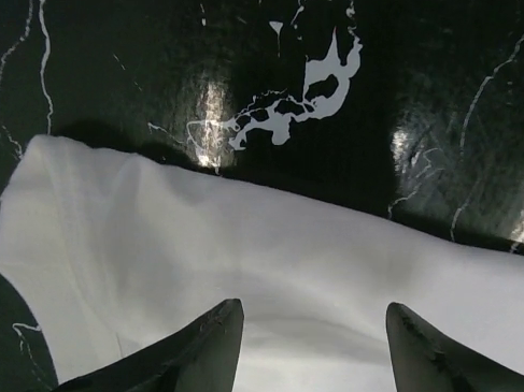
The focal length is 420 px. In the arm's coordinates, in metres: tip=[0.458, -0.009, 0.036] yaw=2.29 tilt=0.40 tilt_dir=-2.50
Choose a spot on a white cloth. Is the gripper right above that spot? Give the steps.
White cloth: at (117, 244)
Spot straight below the gripper: (312, 289)
Gap right in the picture ≈ -0.073 m
Gap up in the picture ≈ 0.019 m
Picture right, in the arm's axes = (cos(yaw), sin(yaw)) = (cos(2.29), sin(2.29)) = (-0.659, 0.752)
Picture up, in the arm's axes = (-sin(yaw), cos(yaw)) = (-0.752, -0.659)
Move = gap right × picture right + gap up × picture up = -0.073 × (-0.659, 0.752) + 0.019 × (-0.752, -0.659) = (0.034, -0.067) m
Target = tip + move = (0.458, -0.009) + (0.034, -0.067) = (0.492, -0.076) m
Distance to move = √(0.034² + (-0.067)²) = 0.075 m
Lined up (within 0.02 m)? 0.075 ≥ 0.02, so no
